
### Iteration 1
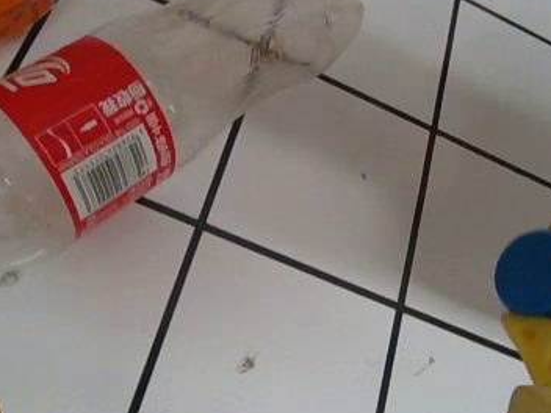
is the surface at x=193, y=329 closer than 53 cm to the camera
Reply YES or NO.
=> YES
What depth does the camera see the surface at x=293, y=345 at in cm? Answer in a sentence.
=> The surface at x=293, y=345 sits 26.4 cm from the camera.
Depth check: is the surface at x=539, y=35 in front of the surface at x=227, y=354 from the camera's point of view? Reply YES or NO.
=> NO

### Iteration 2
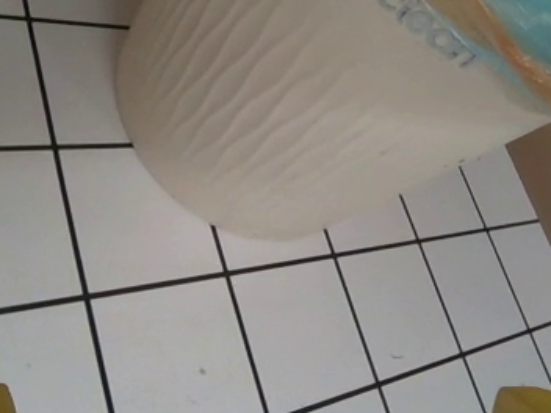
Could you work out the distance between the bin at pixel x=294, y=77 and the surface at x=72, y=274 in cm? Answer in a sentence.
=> In the real scene, the bin at pixel x=294, y=77 and the surface at x=72, y=274 are separated by 17.9 cm, point to point.
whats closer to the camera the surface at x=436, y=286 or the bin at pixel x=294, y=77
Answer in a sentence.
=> The surface at x=436, y=286 and the bin at pixel x=294, y=77 differ in depth, and the closer of them is the bin at pixel x=294, y=77.
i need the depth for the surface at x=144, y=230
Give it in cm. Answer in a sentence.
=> In camera coordinates, the surface at x=144, y=230 has a depth of 40.3 cm.

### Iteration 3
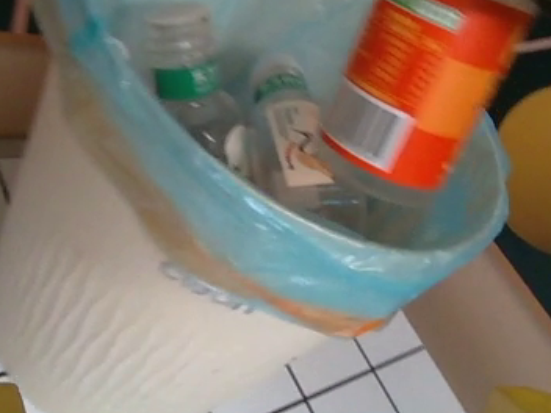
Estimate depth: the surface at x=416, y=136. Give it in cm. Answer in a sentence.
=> From the lens, the surface at x=416, y=136 is about 23.7 cm away.
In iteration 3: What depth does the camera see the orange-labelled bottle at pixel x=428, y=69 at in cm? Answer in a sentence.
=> In camera coordinates, the orange-labelled bottle at pixel x=428, y=69 has a depth of 22.6 cm.

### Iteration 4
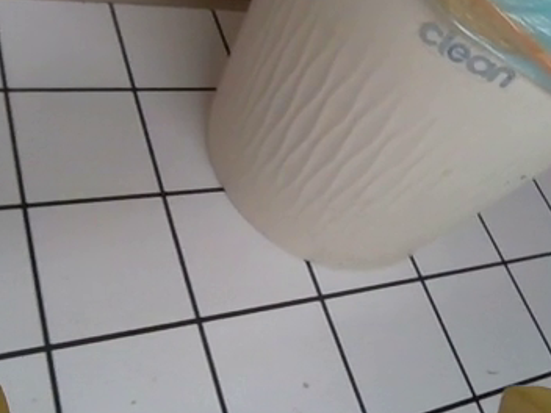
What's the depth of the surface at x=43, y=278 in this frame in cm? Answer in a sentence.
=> The surface at x=43, y=278 sits 39.0 cm from the camera.
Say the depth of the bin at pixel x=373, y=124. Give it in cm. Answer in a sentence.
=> In this image, the depth of the bin at pixel x=373, y=124 is roughly 35.2 cm.
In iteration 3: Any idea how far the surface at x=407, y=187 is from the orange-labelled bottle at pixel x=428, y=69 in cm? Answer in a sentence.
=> The real-world distance between the surface at x=407, y=187 and the orange-labelled bottle at pixel x=428, y=69 is approximately 4.7 cm.
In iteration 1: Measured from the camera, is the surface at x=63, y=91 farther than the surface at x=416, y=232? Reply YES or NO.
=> NO
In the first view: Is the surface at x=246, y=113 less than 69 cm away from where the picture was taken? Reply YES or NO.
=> YES
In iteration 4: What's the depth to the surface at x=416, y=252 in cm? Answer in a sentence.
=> The estimated depth of the surface at x=416, y=252 from the camera is 53.3 cm.
